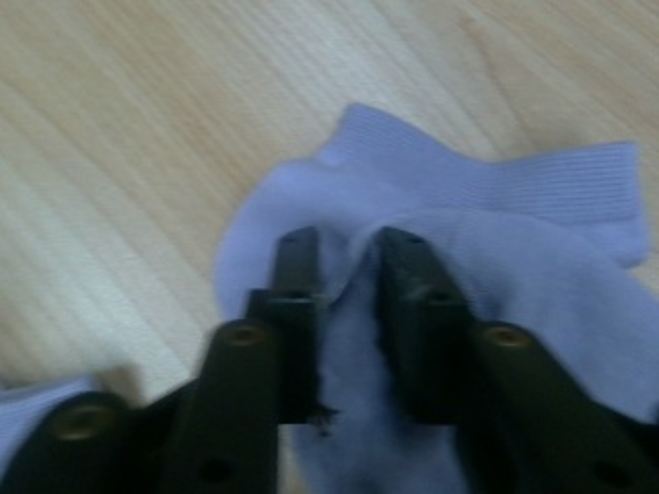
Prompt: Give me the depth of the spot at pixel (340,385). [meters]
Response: ~0.091 m

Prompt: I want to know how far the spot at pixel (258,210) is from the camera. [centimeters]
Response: ~10.8 cm

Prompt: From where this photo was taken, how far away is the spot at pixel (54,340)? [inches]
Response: ~4.5 in

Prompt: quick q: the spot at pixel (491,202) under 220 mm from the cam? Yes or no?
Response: yes

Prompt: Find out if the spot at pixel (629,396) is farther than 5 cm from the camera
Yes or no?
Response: yes

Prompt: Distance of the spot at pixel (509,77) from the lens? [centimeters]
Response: ~12.2 cm

